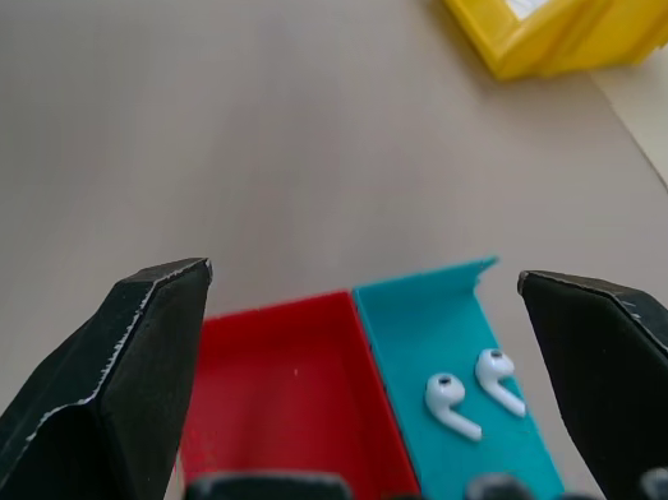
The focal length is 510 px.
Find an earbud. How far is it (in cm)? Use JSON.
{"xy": [446, 390], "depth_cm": 19.7}
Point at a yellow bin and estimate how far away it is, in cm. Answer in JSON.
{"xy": [618, 14], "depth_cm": 29.5}
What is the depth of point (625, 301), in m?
0.073
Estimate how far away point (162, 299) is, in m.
0.075
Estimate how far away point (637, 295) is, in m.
0.074
